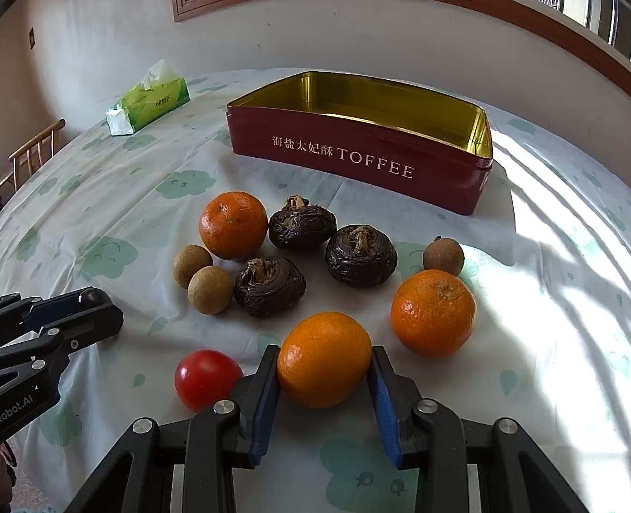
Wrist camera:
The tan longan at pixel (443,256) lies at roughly 14.0 centimeters from the camera.
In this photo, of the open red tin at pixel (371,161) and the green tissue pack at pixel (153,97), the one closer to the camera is the open red tin.
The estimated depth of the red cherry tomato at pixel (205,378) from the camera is 9.4 centimeters.
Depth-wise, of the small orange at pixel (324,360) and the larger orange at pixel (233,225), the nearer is the small orange.
